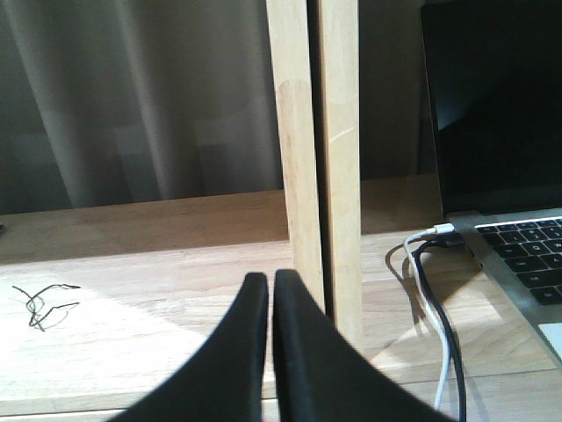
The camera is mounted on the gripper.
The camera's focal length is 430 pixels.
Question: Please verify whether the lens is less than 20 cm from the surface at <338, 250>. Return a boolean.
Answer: False

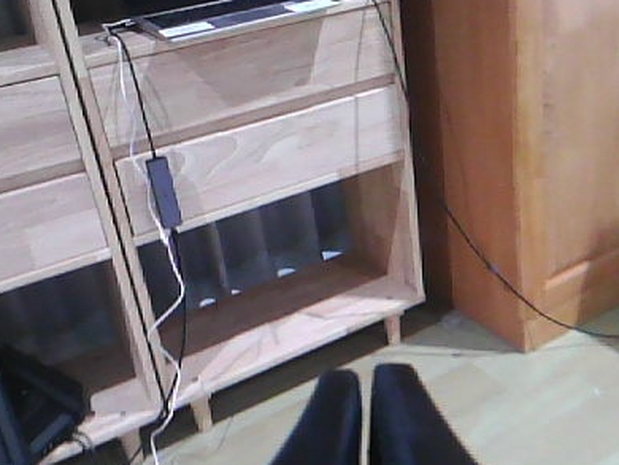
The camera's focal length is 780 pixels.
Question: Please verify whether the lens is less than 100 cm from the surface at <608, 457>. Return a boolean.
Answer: False

